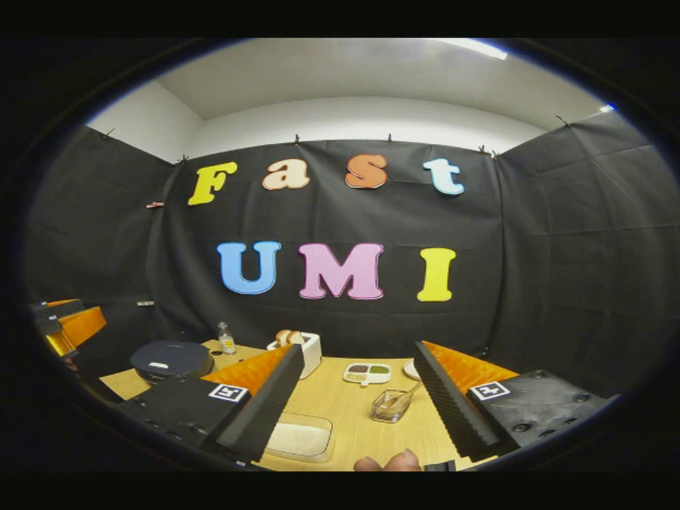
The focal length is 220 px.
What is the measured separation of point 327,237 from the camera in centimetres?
87.0

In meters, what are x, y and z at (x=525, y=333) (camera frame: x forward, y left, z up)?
(0.591, -0.816, -0.372)

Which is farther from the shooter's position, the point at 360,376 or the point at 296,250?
the point at 296,250

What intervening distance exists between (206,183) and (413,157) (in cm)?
106.4

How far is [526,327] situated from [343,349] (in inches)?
33.53

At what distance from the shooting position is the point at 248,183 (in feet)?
3.02

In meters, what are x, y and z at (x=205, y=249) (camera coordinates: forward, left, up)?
(0.919, 0.688, 0.047)

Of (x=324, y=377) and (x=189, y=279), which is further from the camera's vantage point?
(x=189, y=279)

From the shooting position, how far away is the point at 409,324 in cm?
81.3

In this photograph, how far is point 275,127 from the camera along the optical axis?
98.7cm

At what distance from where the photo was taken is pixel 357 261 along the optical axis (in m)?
0.85

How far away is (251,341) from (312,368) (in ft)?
1.38

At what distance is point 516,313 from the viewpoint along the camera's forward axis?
0.67m

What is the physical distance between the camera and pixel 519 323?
638 mm

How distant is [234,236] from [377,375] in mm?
895

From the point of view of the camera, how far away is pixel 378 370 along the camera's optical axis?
0.65 m

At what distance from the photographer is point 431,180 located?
0.83 metres

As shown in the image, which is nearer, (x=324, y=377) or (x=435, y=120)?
(x=324, y=377)

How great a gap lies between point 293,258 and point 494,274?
35.34 inches

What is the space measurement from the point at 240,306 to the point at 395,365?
0.75 metres

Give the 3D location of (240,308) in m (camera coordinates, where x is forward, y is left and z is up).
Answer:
(0.908, 0.479, -0.275)
